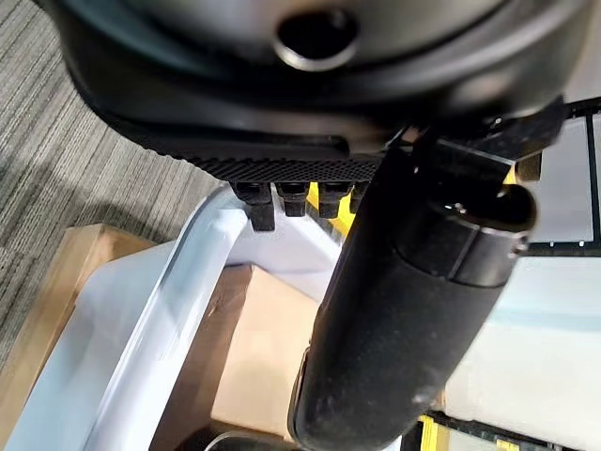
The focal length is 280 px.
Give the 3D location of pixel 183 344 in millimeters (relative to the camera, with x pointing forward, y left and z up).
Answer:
(161, 74, -61)

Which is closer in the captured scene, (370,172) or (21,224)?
(370,172)

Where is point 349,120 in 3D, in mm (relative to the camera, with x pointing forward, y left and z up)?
(53, -7, 22)

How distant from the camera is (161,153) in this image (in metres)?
0.068

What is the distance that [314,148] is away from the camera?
0.196 feet

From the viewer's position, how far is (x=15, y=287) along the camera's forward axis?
43.1 cm

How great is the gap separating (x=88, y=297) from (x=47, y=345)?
9.5cm

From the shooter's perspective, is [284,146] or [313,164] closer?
[284,146]

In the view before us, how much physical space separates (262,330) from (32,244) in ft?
1.369

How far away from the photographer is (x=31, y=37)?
0.445m

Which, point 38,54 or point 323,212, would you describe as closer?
point 323,212

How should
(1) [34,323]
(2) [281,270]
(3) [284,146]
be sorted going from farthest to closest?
(1) [34,323] → (2) [281,270] → (3) [284,146]

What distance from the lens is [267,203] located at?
158 mm

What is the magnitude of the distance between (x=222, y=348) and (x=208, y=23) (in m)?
0.292

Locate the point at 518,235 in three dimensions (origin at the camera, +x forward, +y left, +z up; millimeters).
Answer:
(53, -39, 0)

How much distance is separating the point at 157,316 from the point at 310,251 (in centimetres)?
13.6

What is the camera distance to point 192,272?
168 mm

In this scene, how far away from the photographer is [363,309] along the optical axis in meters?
0.065

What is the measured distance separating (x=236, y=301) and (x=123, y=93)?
27.0cm

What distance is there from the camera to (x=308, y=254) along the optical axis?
27.0 centimetres

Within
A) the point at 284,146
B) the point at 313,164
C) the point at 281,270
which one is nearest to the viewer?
the point at 284,146

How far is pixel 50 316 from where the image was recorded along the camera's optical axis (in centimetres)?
39.9
